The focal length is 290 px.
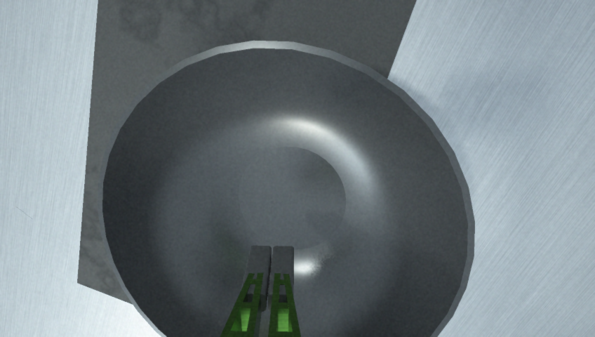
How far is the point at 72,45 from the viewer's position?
0.216 metres

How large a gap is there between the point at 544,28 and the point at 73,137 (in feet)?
1.100

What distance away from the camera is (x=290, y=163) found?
0.679 ft

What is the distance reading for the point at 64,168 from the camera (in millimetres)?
246

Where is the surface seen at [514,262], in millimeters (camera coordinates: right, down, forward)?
(152, 66, 204)

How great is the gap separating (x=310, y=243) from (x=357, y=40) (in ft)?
0.475

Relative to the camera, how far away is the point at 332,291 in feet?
0.691

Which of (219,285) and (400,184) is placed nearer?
(400,184)

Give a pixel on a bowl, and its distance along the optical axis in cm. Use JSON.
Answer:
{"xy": [289, 182], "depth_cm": 21.1}

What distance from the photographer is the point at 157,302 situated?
18.8 cm

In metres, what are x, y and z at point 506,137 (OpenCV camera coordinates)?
(0.132, -0.020, 0.185)

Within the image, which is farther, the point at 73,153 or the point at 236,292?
the point at 73,153

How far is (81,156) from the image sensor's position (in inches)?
9.44

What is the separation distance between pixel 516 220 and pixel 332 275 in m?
0.131

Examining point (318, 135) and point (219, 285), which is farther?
point (219, 285)

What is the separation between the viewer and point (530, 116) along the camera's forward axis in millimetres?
179

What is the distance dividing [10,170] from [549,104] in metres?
0.414

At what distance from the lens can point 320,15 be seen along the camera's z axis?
183mm
